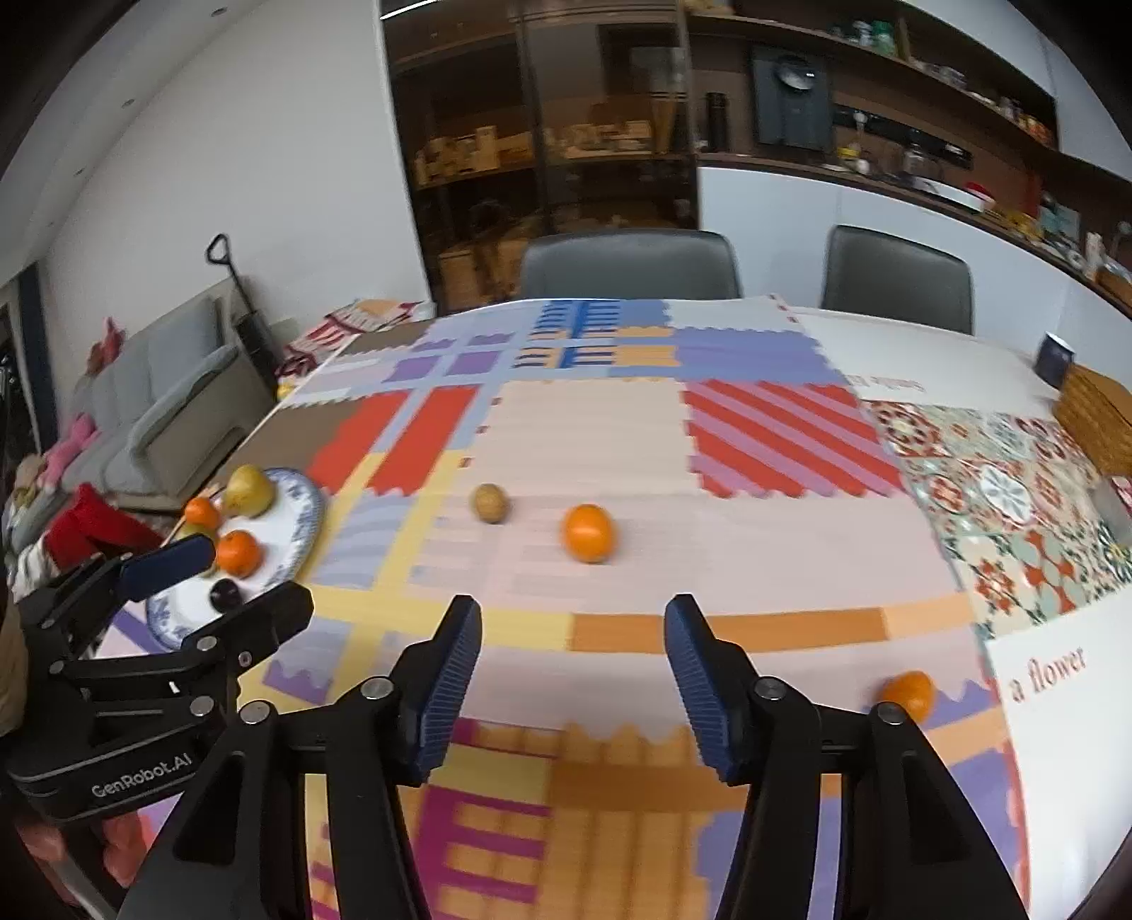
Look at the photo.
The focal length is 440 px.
### Which image half, right or left, should the arm drop a lid in so it is on the other side from the part of the blue-and-white plate near x=284, y=531?
right

### If an object sitting exactly at the photo's centre swapped places with the blue-and-white plate near x=284, y=531, which way would the blue-and-white plate near x=284, y=531 move, right or left?
right

